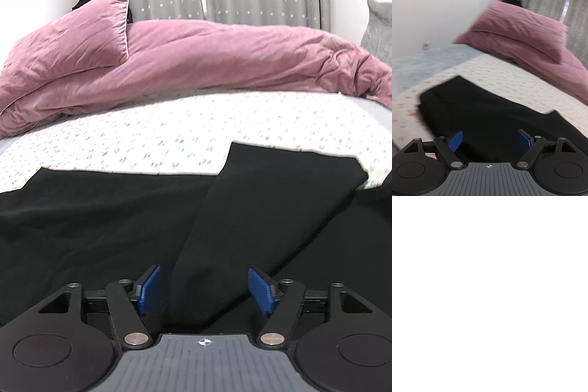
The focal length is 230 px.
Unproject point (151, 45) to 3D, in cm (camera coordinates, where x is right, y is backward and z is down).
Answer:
(-15.2, -63.5, -50.2)

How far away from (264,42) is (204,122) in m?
0.388

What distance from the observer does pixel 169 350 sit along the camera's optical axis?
50 mm

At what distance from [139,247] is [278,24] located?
240.6 centimetres

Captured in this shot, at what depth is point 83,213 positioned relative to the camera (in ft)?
1.011

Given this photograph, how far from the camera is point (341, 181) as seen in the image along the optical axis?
255 mm

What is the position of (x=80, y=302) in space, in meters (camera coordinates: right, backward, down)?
(-0.042, -0.070, 0.038)

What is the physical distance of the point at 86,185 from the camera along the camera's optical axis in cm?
35.4

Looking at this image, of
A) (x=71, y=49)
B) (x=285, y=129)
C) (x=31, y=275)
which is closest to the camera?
(x=31, y=275)

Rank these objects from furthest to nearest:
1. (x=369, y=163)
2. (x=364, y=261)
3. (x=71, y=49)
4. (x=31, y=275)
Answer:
(x=71, y=49), (x=369, y=163), (x=31, y=275), (x=364, y=261)

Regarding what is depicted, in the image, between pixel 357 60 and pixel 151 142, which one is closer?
pixel 151 142

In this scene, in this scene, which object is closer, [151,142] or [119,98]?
[151,142]

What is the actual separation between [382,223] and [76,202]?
43.7 centimetres

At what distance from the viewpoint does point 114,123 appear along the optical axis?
0.574m

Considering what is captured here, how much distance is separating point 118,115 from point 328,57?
71.3 centimetres

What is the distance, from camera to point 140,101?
26.94 inches

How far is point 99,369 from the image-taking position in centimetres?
4.0

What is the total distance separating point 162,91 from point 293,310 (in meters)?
0.706

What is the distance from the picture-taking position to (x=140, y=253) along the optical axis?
24.7 centimetres

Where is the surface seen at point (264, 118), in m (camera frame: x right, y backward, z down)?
(0.151, -0.484, -0.177)

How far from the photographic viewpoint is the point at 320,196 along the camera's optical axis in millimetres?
240

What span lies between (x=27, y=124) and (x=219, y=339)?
3.261 ft

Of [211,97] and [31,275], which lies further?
[211,97]
